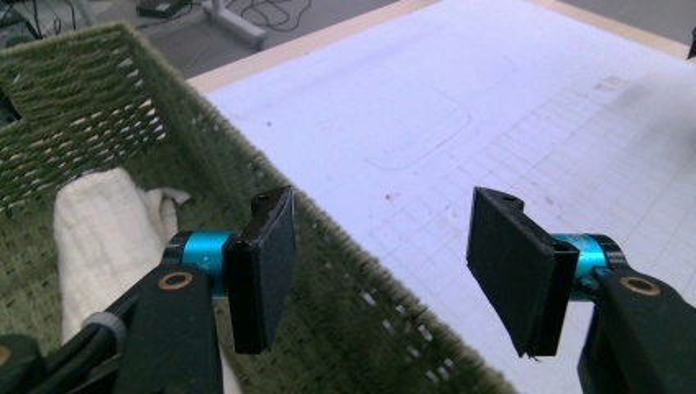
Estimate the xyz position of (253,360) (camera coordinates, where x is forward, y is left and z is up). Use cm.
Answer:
(22.0, 5.9, -10.1)

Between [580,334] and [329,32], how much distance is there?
0.49m

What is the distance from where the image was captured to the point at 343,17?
1951 mm

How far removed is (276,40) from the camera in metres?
1.76

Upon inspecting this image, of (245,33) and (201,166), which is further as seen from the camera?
(245,33)

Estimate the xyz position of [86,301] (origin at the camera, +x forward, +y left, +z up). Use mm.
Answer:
(212, 157, -63)

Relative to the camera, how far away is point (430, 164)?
0.34 m

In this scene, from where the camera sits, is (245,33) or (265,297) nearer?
(265,297)

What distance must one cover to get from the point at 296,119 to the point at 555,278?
13.51 inches

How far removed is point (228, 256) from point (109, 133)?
0.978ft

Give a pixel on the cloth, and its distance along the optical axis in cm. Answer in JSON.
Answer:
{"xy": [105, 238], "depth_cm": 23.2}

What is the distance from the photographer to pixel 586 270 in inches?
2.95

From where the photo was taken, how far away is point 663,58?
1.608 feet

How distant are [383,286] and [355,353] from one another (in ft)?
0.33

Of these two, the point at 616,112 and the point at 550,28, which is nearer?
the point at 616,112

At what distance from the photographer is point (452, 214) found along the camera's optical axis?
306 mm

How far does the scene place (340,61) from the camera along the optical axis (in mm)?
459

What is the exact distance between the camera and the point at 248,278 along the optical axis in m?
0.07
